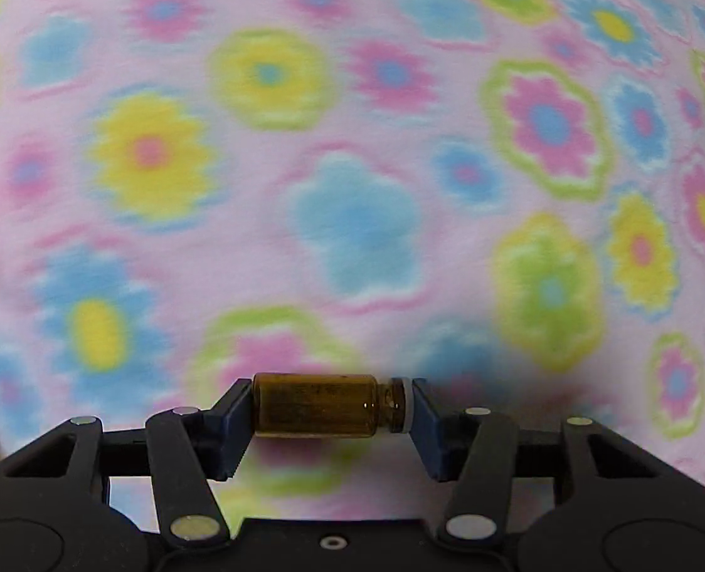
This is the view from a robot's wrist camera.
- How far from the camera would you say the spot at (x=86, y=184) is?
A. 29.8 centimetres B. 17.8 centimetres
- B
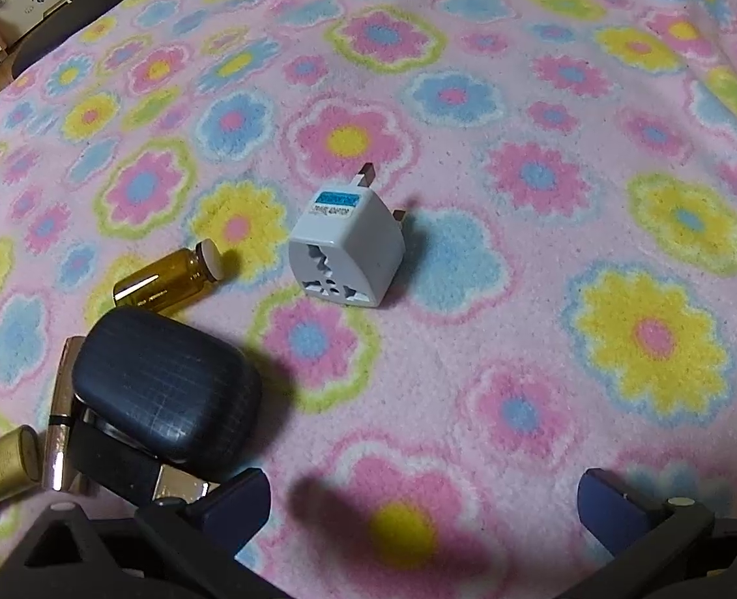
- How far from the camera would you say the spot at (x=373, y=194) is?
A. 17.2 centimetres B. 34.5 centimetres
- A
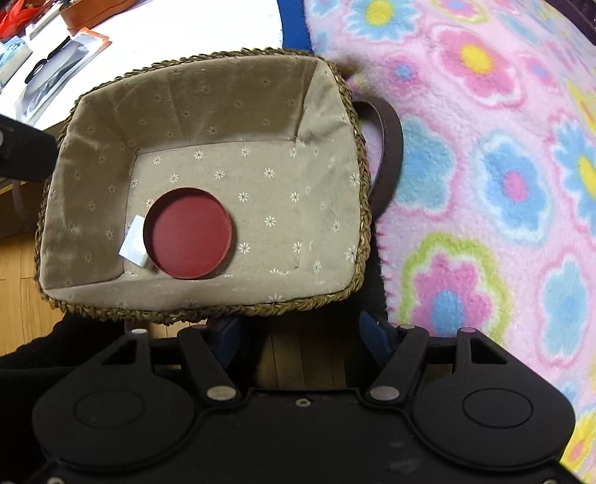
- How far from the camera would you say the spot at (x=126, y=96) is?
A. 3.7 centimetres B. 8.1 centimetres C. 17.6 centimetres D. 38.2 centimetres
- C
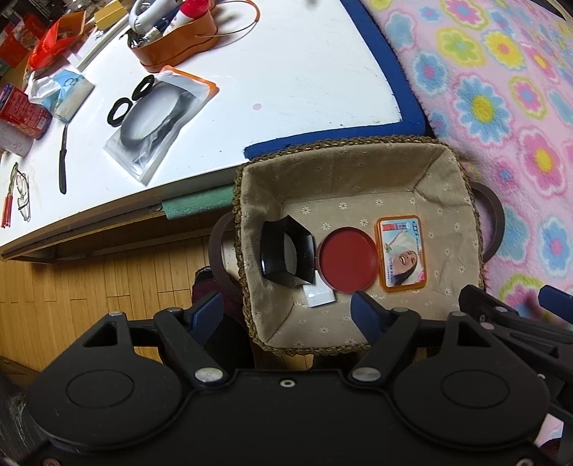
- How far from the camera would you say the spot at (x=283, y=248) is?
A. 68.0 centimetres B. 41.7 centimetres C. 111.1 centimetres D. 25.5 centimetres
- D
